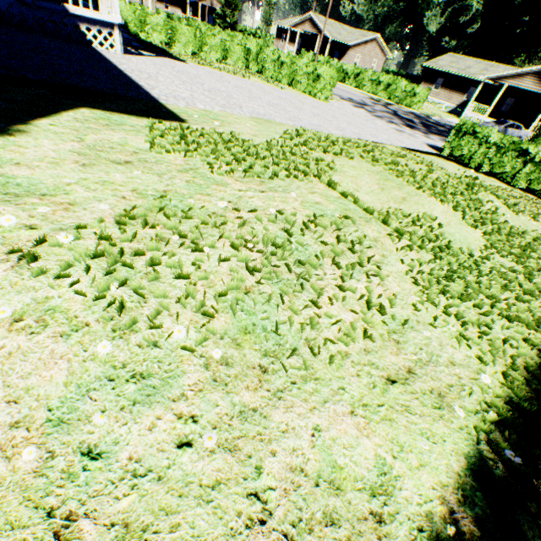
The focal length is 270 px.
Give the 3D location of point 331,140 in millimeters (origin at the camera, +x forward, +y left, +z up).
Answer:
(5980, -1355, 2869)

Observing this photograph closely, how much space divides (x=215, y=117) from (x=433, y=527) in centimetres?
660

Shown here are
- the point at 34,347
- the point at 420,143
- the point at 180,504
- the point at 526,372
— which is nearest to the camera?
the point at 180,504

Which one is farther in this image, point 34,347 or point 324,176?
point 324,176

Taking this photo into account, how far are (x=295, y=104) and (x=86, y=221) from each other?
44.5 feet

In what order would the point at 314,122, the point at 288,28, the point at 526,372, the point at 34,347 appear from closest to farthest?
1. the point at 34,347
2. the point at 526,372
3. the point at 314,122
4. the point at 288,28

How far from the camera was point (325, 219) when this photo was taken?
3145 millimetres

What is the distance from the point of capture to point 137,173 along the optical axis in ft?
9.57

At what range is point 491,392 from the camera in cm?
235

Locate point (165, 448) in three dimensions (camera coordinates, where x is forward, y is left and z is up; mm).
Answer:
(1483, 577, -976)

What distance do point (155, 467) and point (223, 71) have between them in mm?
19397

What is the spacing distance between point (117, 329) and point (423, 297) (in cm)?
302

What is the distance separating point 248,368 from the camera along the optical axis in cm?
188

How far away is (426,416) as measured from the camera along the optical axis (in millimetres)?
2025

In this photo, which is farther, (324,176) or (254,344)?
(324,176)

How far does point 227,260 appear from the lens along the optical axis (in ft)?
7.19

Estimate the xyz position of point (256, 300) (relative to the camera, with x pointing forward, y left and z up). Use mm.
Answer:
(2117, 109, -235)

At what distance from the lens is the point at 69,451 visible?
1364mm

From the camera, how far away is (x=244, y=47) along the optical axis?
24.4 m

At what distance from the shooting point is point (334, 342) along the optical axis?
7.39ft

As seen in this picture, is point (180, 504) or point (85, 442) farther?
point (85, 442)

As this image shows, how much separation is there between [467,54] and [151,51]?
6026 cm

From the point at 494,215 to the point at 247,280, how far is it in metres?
5.64
